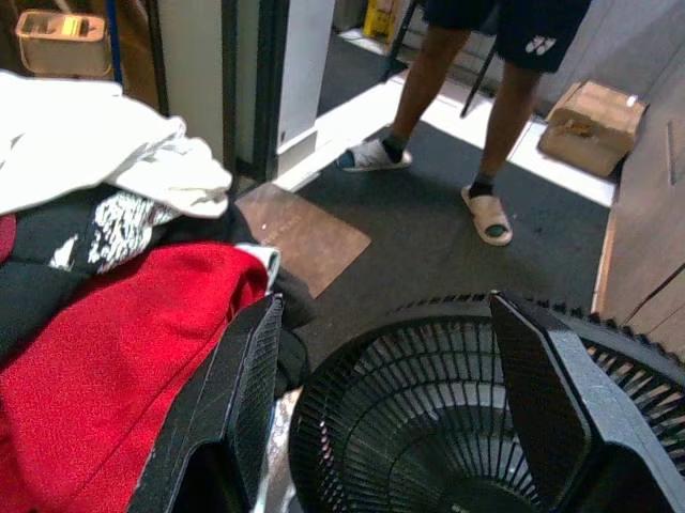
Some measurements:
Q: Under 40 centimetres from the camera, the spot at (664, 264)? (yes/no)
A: No
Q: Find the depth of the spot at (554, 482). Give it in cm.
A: Around 7.6 centimetres
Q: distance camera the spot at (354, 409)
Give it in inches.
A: Around 13.1 inches
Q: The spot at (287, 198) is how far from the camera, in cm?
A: Around 111.1 centimetres
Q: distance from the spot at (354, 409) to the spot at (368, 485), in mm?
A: Around 69 millimetres
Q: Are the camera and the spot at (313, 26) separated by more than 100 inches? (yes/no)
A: No
